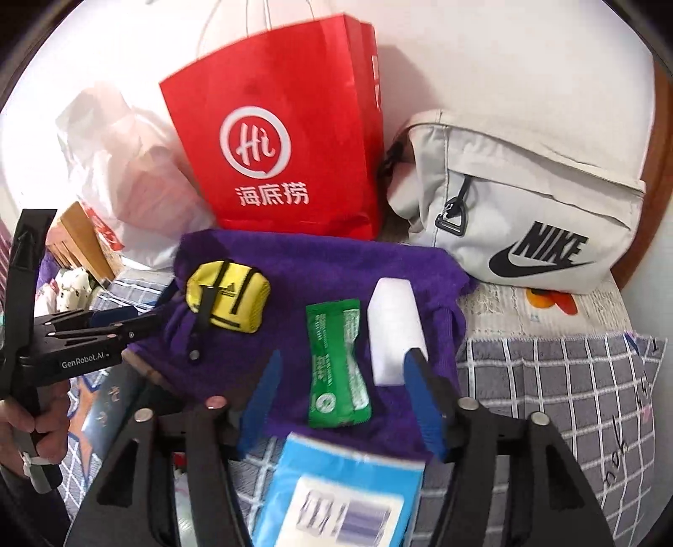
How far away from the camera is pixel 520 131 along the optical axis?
0.576ft

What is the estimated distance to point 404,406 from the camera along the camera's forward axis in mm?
188

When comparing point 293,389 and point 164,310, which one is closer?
point 293,389

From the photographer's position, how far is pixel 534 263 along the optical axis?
22.1 centimetres

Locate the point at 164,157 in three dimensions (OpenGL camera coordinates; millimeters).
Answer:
(-285, 206, -304)

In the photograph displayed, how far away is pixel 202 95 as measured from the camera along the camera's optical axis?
0.616 ft

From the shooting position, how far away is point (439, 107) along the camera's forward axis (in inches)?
10.14

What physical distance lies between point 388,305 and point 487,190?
0.481ft

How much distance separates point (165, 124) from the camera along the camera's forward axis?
1.042ft

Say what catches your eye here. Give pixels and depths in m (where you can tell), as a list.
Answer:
- blue box [340, 497]: 0.114 m
- green wet-wipe packet [337, 366]: 0.219 m
- white plastic bag [126, 168]
- red paper bag [286, 139]: 0.221 m
- white Nike bag [525, 202]: 0.194 m
- white sponge block [393, 324]: 0.201 m

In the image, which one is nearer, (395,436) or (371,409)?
(395,436)

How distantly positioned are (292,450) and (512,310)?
0.259m

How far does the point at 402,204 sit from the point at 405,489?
0.266m

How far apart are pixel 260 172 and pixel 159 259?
0.222 metres

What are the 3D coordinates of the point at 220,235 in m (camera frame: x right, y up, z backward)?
(-0.175, 0.073, -0.339)

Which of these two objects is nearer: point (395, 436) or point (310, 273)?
point (395, 436)

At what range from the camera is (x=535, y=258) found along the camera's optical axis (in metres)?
0.217

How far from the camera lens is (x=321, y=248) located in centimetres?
30.2
